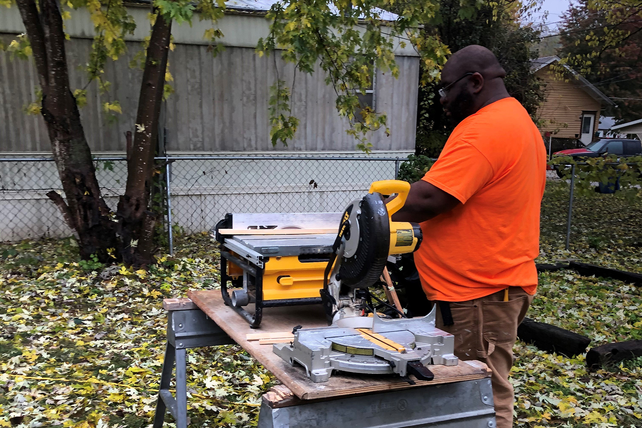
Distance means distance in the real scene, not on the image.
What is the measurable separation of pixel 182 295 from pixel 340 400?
15.8 feet

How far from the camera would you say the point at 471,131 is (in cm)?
217

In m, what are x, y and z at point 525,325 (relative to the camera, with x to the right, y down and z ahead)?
(2.04, 1.11, 5.24)

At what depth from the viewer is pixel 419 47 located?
24.7 ft

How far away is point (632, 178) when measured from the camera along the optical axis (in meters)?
7.83

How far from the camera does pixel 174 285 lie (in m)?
6.45

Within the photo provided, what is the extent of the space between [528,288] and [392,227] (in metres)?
0.92

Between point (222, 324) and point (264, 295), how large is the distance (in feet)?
0.89

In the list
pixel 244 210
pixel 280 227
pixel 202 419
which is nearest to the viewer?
pixel 280 227

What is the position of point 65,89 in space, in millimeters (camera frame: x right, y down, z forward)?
(-3052, -1483, 6273)

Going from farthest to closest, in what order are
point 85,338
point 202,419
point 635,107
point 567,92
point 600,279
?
point 635,107 → point 567,92 → point 600,279 → point 85,338 → point 202,419

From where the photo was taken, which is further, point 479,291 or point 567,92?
point 567,92

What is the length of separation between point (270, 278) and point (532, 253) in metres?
1.16

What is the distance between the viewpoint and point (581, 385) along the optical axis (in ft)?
14.1

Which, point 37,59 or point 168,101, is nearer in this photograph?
point 37,59

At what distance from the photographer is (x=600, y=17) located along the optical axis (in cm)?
1891

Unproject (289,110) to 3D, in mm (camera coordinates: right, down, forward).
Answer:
(-453, -1493, 7555)

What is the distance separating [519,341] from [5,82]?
320 inches

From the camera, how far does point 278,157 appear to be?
9.28 metres

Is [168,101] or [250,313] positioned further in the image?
[168,101]

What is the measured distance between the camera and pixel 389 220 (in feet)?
5.64

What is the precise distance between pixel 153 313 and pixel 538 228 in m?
4.34

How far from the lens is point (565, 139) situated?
32469mm
